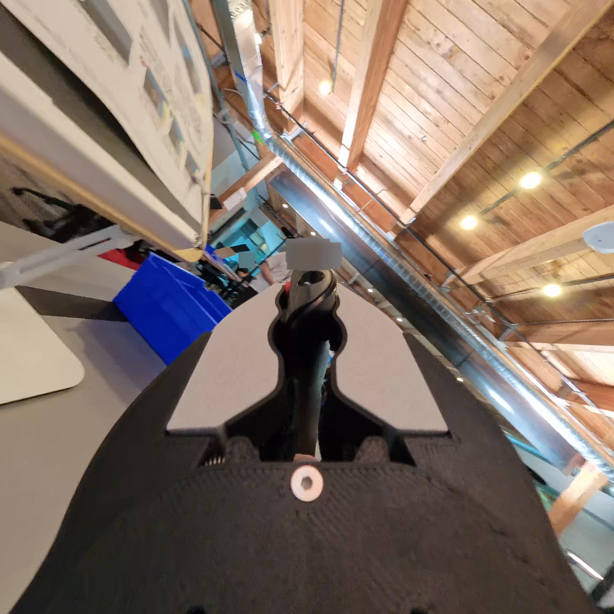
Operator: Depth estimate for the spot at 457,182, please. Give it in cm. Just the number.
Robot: 305.2
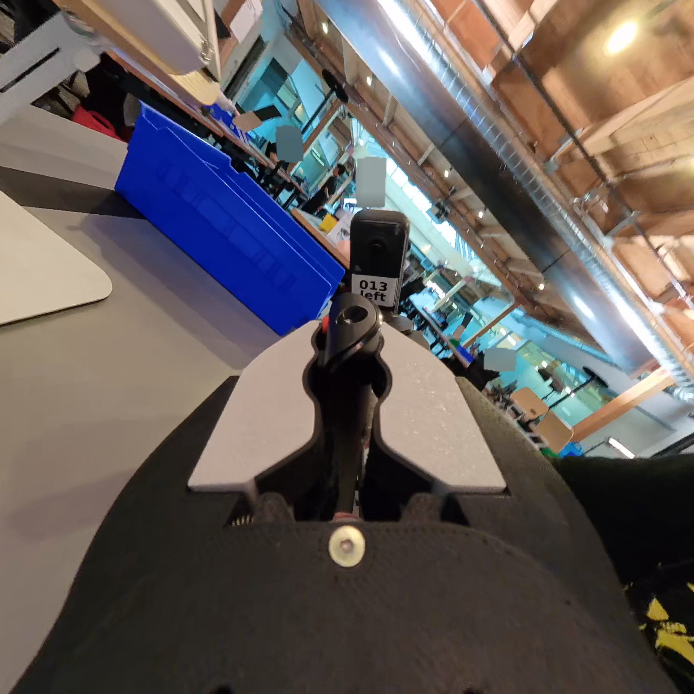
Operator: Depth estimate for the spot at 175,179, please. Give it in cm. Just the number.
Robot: 33.2
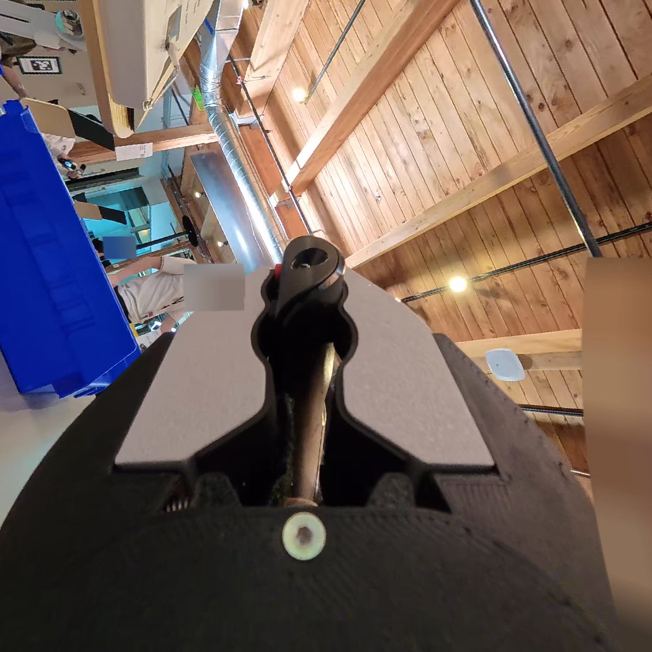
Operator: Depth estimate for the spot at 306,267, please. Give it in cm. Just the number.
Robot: 11.6
